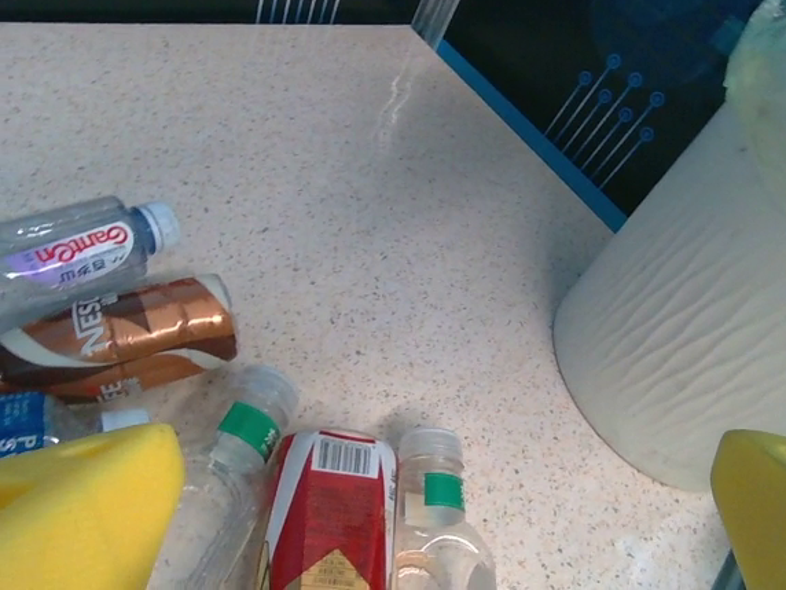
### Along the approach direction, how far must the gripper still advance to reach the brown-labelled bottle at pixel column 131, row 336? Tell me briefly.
About 159 mm along the axis.

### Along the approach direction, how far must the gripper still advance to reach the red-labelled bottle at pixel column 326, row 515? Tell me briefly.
About 103 mm along the axis.

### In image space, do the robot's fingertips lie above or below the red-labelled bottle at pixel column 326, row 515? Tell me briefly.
In the camera image, the robot's fingertips are above the red-labelled bottle at pixel column 326, row 515.

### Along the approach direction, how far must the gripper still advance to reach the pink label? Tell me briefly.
About 199 mm along the axis.

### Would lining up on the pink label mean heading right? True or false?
False.

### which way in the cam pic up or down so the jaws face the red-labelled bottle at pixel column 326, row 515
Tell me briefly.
Down, toward the red-labelled bottle at pixel column 326, row 515.

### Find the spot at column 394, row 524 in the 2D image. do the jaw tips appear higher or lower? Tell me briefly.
The jaw tips are higher in the 2D image.

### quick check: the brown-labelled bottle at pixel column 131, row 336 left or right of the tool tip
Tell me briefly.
My answer: left.

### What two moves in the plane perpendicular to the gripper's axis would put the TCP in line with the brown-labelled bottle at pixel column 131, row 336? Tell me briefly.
The gripper should go 165 mm left and 89 mm down.

